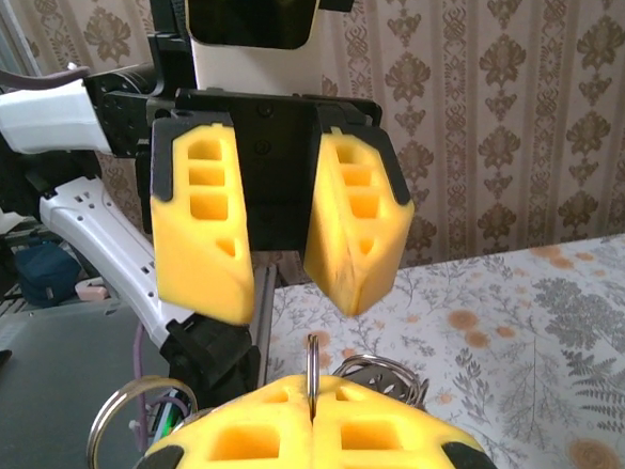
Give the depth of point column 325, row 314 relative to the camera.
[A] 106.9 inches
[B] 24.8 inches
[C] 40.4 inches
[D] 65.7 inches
B
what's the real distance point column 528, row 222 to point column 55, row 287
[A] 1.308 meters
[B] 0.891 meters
B
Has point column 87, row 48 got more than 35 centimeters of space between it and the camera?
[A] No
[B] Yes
B
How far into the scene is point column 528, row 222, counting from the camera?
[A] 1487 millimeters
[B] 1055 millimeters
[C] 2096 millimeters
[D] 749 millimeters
D
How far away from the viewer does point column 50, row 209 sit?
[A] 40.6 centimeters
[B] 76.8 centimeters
A
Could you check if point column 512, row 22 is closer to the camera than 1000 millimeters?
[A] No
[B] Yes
B
